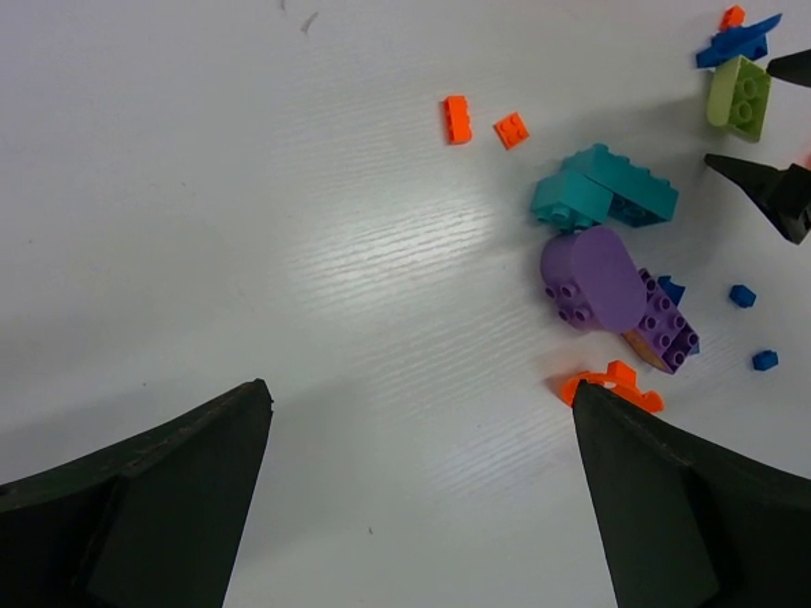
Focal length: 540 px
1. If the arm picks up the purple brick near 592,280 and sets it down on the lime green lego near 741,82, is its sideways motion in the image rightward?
yes
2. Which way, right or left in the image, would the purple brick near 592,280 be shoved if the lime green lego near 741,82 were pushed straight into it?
left
